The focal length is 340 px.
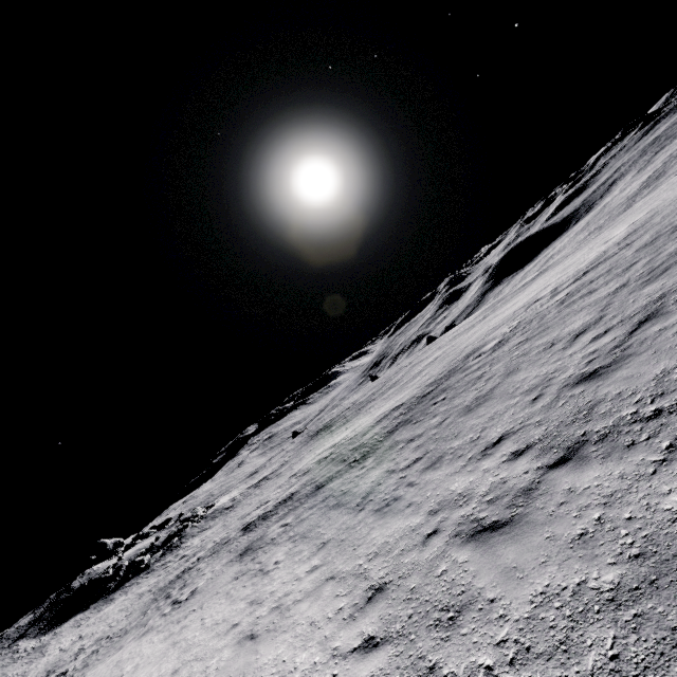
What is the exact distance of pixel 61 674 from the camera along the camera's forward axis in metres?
18.4

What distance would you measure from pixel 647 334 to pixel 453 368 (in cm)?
1180

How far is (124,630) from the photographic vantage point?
17.7m

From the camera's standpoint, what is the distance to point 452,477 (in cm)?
773

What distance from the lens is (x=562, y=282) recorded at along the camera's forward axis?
1686cm

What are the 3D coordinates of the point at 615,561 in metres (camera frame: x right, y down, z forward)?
(2.86, 2.30, 3.50)

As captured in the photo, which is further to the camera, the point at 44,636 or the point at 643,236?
the point at 44,636

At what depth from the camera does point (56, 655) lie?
76.4 ft

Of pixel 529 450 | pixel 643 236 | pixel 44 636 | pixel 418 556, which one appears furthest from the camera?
pixel 44 636

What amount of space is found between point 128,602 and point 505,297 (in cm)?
3811

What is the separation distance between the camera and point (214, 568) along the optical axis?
16094 millimetres

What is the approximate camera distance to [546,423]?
266 inches

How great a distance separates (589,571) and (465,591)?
164 centimetres

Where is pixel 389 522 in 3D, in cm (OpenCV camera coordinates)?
(121, 434, 800)

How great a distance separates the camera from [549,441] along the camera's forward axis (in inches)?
244

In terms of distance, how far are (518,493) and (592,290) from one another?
9795mm

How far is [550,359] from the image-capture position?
9.46 metres

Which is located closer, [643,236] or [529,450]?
[529,450]

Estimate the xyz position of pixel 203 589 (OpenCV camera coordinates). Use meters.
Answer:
(-5.29, 9.86, 13.29)

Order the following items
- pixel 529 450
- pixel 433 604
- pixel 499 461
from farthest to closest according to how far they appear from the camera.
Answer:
pixel 499 461
pixel 529 450
pixel 433 604

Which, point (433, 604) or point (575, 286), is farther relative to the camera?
point (575, 286)

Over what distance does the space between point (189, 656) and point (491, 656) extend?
8.27 m

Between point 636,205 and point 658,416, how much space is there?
26.4m
